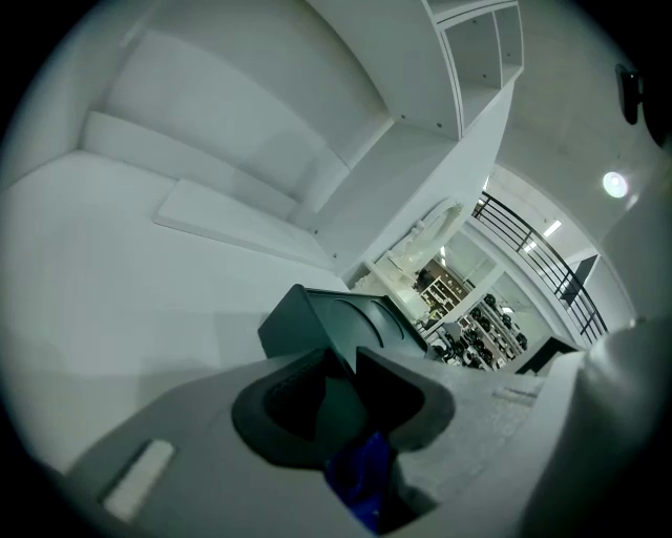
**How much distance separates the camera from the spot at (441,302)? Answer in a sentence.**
The distance from the camera to the spot at (441,302) is 369.7 cm.

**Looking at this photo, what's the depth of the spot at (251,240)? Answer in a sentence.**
The spot at (251,240) is at a depth of 26.6 cm.

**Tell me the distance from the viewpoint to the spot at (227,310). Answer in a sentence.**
The depth at the spot at (227,310) is 15.1 cm.

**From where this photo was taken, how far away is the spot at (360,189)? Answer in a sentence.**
The photo places the spot at (360,189) at a depth of 44.6 cm.

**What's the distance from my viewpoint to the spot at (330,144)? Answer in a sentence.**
In camera coordinates, the spot at (330,144) has a depth of 39.6 cm.

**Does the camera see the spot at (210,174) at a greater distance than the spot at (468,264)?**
no

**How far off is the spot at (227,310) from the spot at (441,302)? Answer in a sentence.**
The spot at (227,310) lies at a distance from the spot at (441,302) of about 462.2 cm.

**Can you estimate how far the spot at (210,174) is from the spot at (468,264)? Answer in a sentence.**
The real-world distance between the spot at (468,264) and the spot at (210,174) is approximately 453.5 cm.

